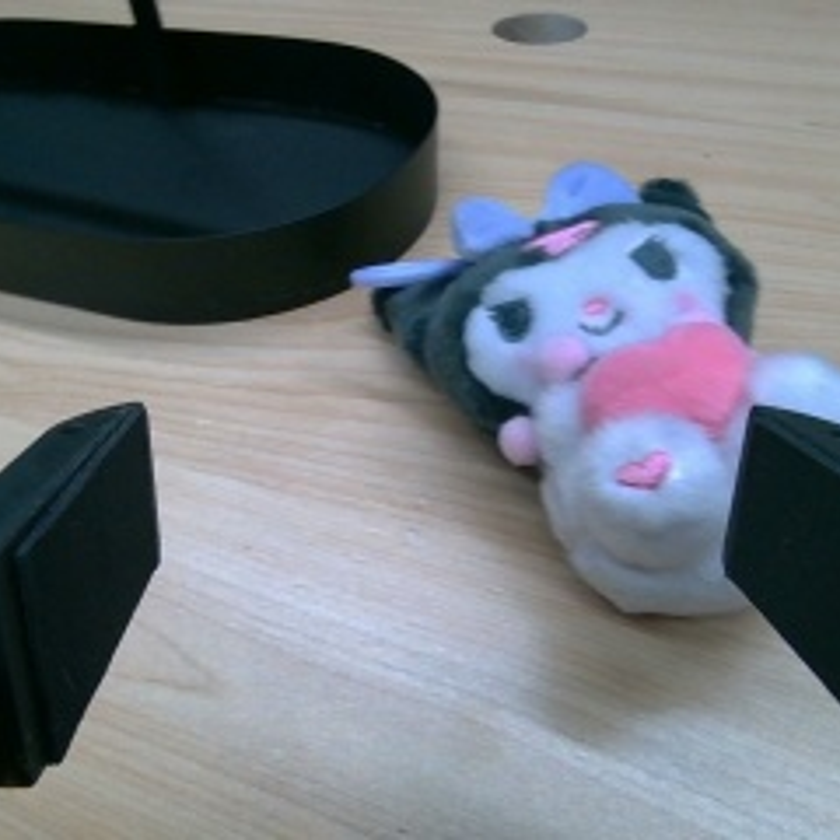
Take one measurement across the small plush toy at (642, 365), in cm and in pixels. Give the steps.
Real size ≈ 6.4 cm
Edges: (519, 463), (755, 277)
Apparent size = sqrt((755 - 519)^2 + (463 - 277)^2) = 300 px
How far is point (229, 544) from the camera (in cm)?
17.5
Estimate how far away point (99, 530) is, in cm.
8.1
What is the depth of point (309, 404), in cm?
20.6
